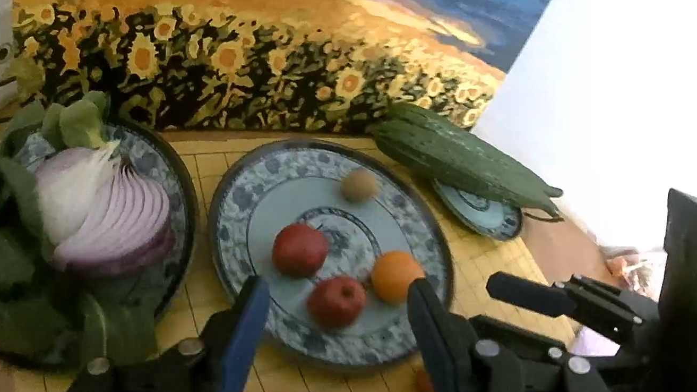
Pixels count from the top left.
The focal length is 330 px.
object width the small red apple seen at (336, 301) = 3cm.
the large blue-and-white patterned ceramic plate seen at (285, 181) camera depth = 24cm.
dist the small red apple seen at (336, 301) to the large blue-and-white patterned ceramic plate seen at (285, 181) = 10cm.
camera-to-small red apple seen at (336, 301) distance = 17cm.
